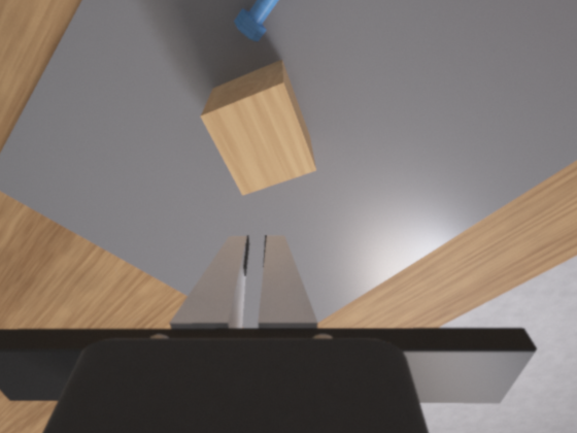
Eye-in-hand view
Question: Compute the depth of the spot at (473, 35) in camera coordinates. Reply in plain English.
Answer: In camera coordinates, the spot at (473, 35) has a depth of 18.5 centimetres.

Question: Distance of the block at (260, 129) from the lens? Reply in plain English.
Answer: From where the picture was taken, the block at (260, 129) is about 16.8 centimetres away.

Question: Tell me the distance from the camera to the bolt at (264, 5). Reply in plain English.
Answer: Relative to the camera, the bolt at (264, 5) sits at a depth of 16.5 centimetres.

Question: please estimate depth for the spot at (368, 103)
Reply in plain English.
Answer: The spot at (368, 103) appears at a camera distance of 20.4 centimetres.

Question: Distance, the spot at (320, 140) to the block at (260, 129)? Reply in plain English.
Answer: The actual distance between the spot at (320, 140) and the block at (260, 129) is close to 5.9 centimetres.

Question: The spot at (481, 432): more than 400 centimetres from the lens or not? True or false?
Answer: False

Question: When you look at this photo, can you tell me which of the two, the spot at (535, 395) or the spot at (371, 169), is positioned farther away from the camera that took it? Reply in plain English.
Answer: Of the spot at (535, 395) and the spot at (371, 169), the more distant from the viewpoint is the spot at (535, 395).

